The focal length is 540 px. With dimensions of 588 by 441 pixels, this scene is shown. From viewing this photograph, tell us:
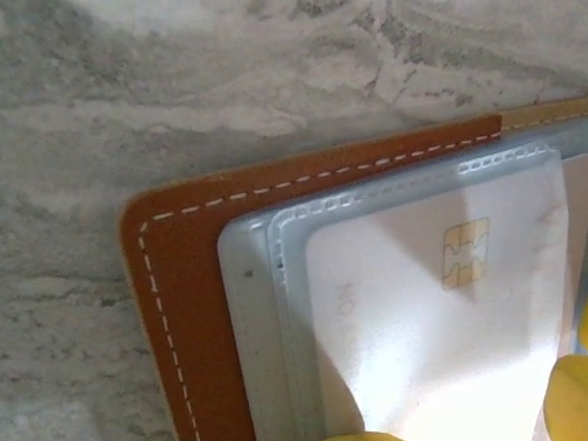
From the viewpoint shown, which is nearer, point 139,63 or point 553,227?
point 139,63

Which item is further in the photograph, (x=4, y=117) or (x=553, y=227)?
(x=553, y=227)

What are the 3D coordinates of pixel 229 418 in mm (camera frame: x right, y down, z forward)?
(-10, 30, 79)

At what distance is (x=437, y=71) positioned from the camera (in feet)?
0.256

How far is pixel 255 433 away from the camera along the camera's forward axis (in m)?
0.082

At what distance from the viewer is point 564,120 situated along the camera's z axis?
87 mm

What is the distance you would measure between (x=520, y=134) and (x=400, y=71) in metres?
0.024

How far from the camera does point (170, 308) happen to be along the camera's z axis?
0.232 feet

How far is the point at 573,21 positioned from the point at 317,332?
0.209ft

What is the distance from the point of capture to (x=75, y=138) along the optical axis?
0.065 m

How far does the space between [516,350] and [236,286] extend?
0.057 metres

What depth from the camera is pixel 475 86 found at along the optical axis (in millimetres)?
81

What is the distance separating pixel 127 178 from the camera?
6.8cm

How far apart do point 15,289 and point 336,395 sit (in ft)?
0.155

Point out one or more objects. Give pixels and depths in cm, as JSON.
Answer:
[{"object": "pale credit card", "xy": [452, 331], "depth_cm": 8.7}]

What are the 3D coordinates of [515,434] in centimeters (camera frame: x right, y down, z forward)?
(4.6, 4.5, 10.5)

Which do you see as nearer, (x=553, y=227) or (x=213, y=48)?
(x=213, y=48)

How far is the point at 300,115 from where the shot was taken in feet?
0.239
